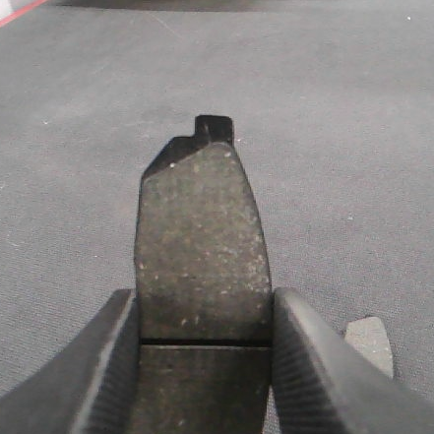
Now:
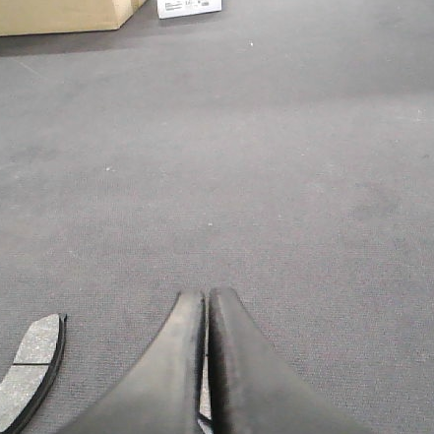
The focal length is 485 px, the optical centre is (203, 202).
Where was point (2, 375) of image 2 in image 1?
hidden
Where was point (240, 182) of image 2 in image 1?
[388, 175]
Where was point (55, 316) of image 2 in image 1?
hidden
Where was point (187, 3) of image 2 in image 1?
out of view
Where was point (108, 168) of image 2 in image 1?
[240, 139]
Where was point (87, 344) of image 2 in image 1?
hidden
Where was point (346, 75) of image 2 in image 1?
out of view
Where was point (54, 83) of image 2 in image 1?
[189, 42]
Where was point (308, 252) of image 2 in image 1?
out of view
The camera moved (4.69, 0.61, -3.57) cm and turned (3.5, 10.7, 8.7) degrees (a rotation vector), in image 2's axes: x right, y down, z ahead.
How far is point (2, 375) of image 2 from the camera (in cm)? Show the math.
Same point in image 1: hidden, so can't triangulate
Estimated depth ≈ 39.7 cm
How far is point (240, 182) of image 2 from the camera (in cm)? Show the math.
Same point in image 1: (388, 175)
Lens distortion: small
Without the rotation = (388, 175) rotated by (-3.5, -10.7, -8.7) degrees = (286, 186)
Parallax in x = 286 - 240 = 46 px
Pixels from centre = 286 - 203 = 83 px
Depth = (focal length × move right - pixels from centre × move ahead) / parallax = (485 × 4.69 - 83 × (-3.57)) / 46 = (2274.65 - (-296.31)) / 46 = 2570.96 / 46 = 55.9 cm
